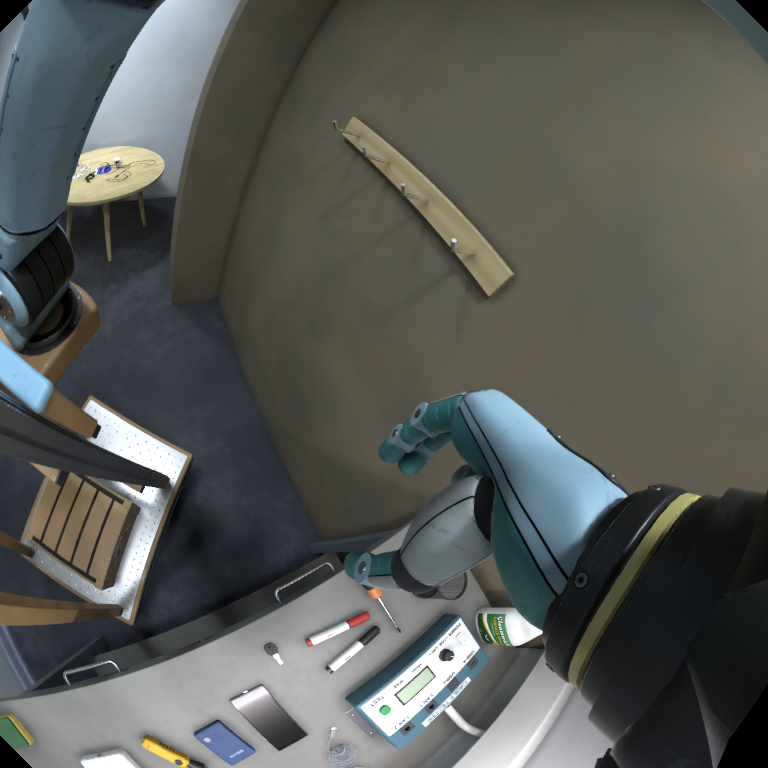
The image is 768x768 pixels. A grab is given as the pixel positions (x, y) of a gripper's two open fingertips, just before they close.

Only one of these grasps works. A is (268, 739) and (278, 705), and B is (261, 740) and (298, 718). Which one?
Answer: B

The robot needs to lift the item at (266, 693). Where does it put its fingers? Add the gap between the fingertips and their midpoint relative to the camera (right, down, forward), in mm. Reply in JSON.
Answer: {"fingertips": [[249, 728], [290, 709]], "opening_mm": 90, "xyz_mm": [-198, 583, 291]}

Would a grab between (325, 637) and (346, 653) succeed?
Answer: No

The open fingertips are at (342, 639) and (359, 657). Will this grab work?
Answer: Yes

